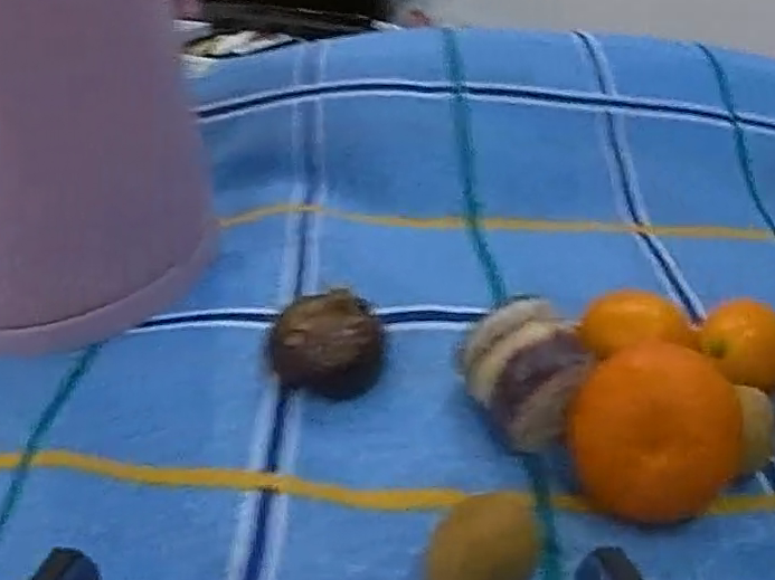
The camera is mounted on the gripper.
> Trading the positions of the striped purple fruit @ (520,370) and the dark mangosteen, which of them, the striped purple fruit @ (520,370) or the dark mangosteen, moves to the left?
the striped purple fruit
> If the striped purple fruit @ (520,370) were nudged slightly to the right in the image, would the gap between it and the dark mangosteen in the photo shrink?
no
